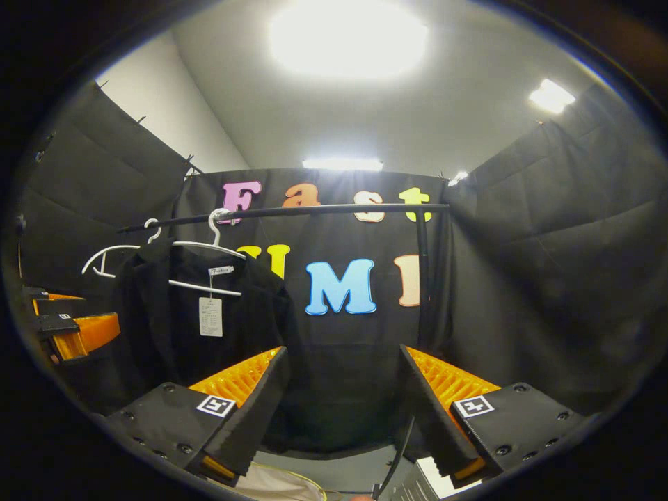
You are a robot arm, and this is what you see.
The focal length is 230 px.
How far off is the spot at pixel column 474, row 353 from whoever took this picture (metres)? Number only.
0.709
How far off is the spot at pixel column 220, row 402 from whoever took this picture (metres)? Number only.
0.064
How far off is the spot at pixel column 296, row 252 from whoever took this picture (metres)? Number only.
1.171
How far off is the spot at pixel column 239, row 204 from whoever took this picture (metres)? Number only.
1.277
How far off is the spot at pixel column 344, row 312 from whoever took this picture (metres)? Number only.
1.046
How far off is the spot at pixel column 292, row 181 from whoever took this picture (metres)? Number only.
1.358
